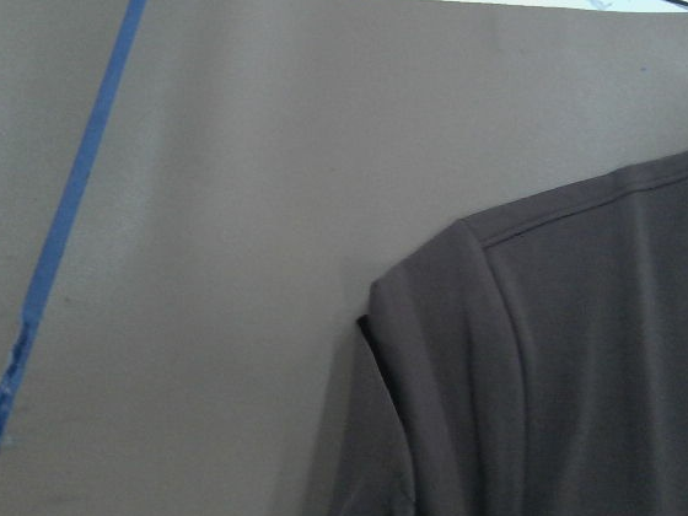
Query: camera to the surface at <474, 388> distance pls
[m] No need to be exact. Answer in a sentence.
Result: The estimated depth of the surface at <474, 388> from the camera is 0.23 metres.
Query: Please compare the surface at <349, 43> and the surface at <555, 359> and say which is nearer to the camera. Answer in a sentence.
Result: Depth-wise, of the surface at <349, 43> and the surface at <555, 359>, the nearer is the surface at <555, 359>.
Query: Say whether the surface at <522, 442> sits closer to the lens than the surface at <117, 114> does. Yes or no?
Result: yes
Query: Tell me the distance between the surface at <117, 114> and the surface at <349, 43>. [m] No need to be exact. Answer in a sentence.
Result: The distance of the surface at <117, 114> from the surface at <349, 43> is about 0.13 metres.
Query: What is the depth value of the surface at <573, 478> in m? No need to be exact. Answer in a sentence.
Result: The surface at <573, 478> lies at roughly 0.22 metres from the camera.
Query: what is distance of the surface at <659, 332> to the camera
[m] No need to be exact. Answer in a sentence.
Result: The surface at <659, 332> is at a depth of 0.24 metres.
